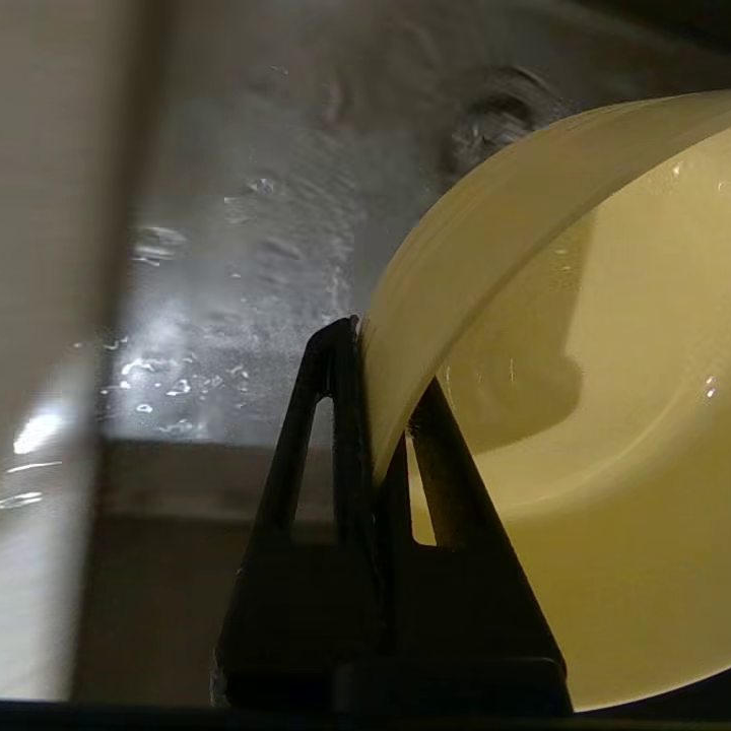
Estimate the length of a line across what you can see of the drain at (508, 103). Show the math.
Actual size ≈ 7.8 cm
Edges: (447, 140), (543, 83)
Apparent size = √((543 - 447)² + (140 - 83)²) = 112 px
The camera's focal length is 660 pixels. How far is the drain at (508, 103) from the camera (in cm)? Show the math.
Distance = focal length × actual size / apparent size = 660 × 7.8 / 112 = 46.0 cm
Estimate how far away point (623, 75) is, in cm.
45.9
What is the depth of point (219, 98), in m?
0.398
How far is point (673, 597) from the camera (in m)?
0.153
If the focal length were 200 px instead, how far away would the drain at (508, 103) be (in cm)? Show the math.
Distance = focal length × actual size / apparent size = 200 × 7.8 / 112 = 13.9 cm
